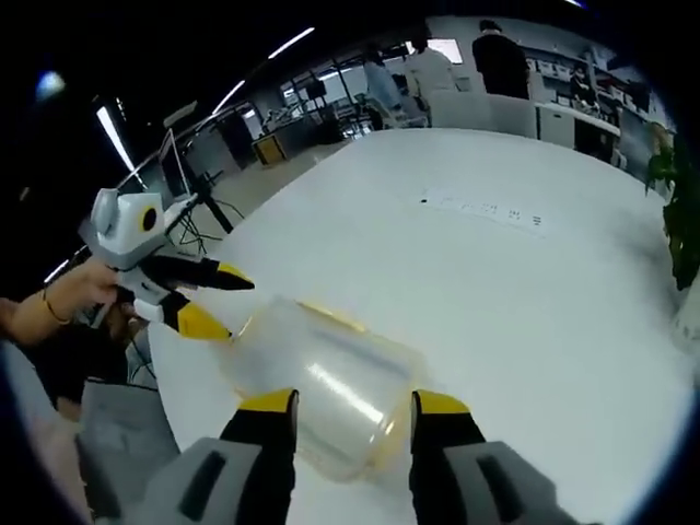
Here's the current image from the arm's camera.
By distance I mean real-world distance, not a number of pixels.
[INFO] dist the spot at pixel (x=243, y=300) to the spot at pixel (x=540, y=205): 563 mm
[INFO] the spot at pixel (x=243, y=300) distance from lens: 368 mm
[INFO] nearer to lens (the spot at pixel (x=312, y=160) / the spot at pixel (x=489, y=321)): The spot at pixel (x=489, y=321)
